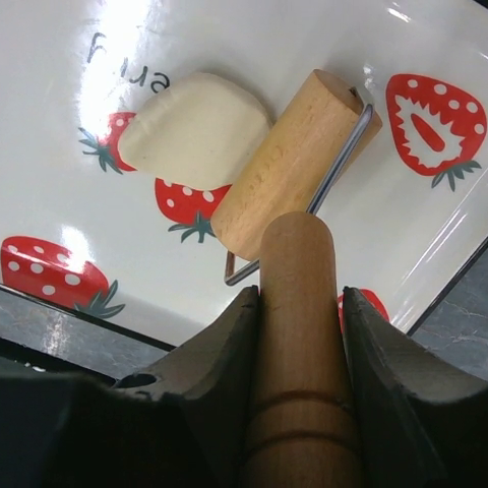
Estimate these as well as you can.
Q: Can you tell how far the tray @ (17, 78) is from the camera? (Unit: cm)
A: 21.9 centimetres
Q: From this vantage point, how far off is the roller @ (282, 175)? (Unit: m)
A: 0.203 metres
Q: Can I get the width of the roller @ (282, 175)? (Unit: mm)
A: 34 millimetres
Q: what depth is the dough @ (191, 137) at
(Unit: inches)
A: 8.7 inches
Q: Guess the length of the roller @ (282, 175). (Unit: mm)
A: 98 millimetres
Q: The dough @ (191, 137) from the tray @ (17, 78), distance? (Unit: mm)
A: 92 millimetres
